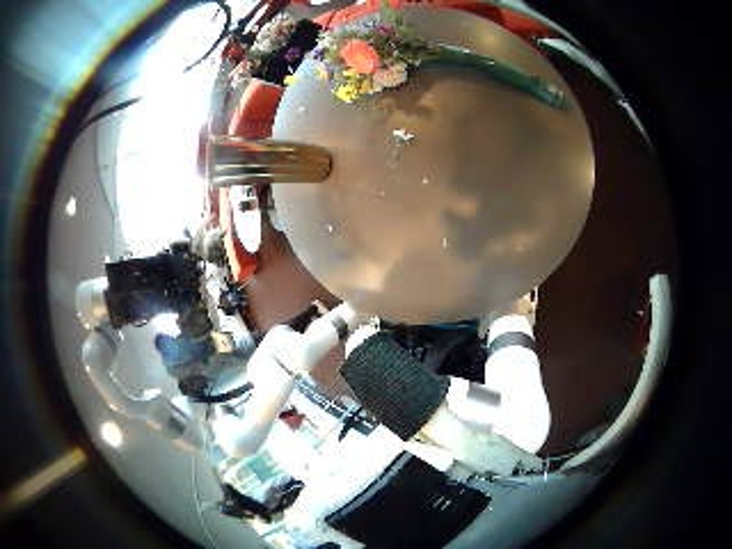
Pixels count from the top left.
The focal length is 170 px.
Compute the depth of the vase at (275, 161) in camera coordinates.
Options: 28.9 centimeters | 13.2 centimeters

28.9 centimeters

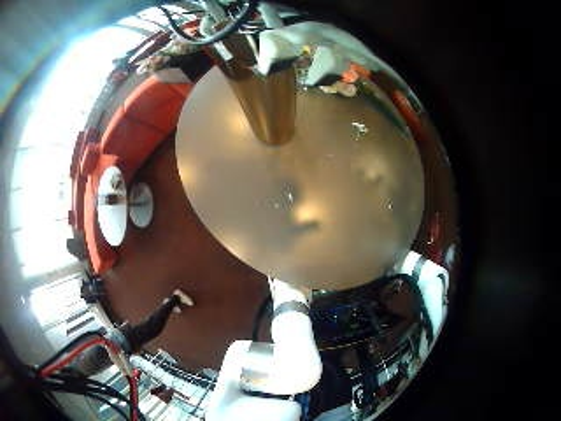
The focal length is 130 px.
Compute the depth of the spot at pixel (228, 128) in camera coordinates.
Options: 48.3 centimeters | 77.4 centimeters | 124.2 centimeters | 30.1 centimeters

30.1 centimeters

